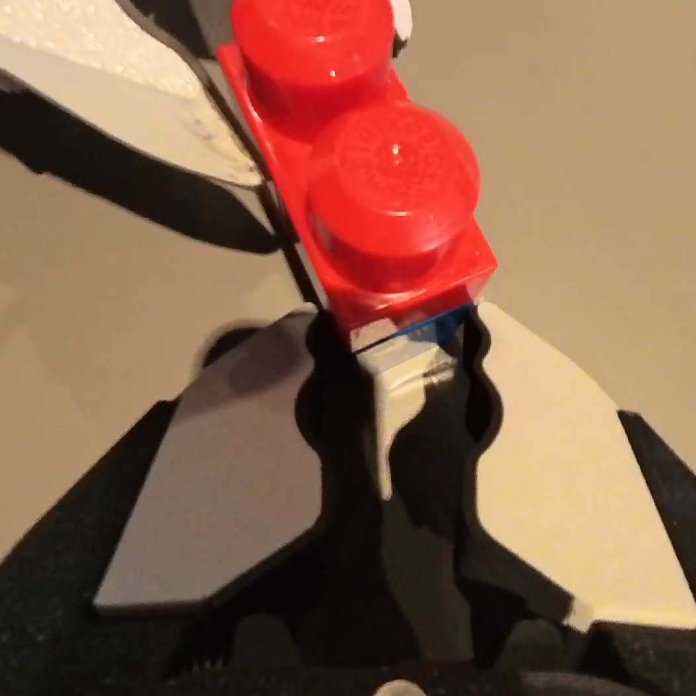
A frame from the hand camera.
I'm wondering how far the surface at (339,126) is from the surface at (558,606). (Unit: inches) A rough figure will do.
3 inches
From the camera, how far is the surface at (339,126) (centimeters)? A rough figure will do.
Approximately 8 centimeters.
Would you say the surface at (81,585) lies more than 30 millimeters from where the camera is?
Yes.
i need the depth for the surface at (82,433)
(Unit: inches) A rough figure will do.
Close to 6 inches.
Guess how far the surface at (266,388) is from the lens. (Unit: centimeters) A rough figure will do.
That's 10 centimeters.
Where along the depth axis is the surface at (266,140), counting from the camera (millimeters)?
Its depth is about 99 millimeters.
